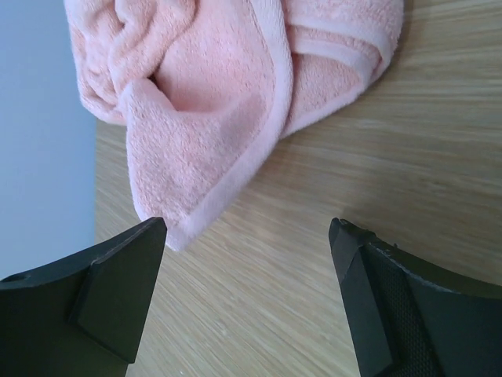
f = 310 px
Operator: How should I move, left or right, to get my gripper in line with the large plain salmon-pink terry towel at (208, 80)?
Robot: left
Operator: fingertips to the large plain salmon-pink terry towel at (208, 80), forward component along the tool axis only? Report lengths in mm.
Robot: 93 millimeters
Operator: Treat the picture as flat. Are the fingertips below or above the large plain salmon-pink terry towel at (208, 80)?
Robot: below
